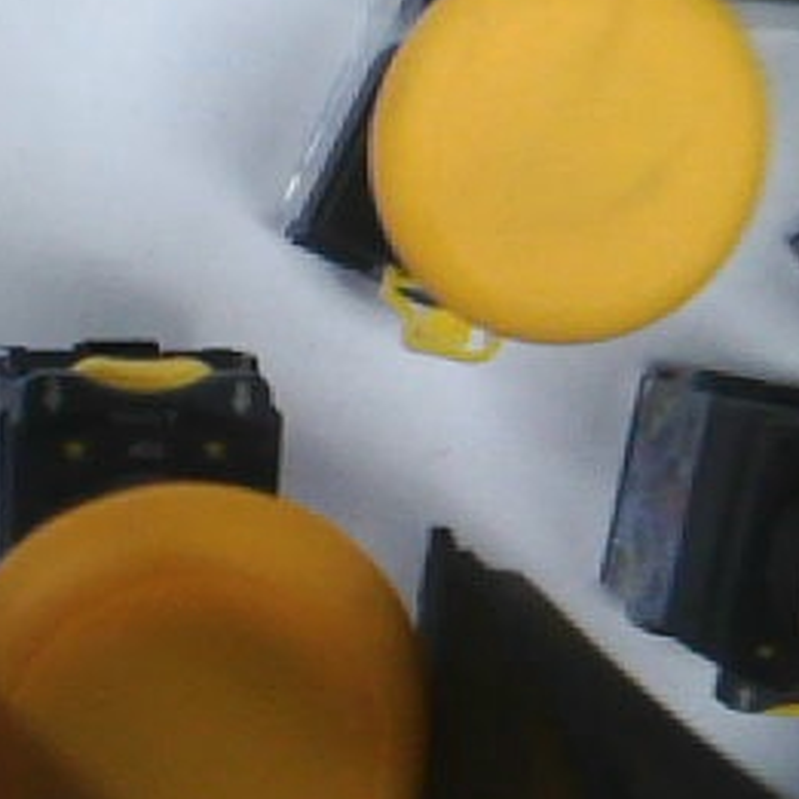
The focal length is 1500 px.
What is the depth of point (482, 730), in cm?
11.0
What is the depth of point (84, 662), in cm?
11.2
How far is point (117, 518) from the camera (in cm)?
11.7
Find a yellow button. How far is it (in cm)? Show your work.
Position in the image: (567, 154)
Opposite edges: (375, 142), (766, 142)
Size in the image = 766 - 375 = 391 px
Real size ~ 3.8 cm
Depth = focal length * real size / size in the image = 1500 * 3.8 / 391 = 14.6 cm
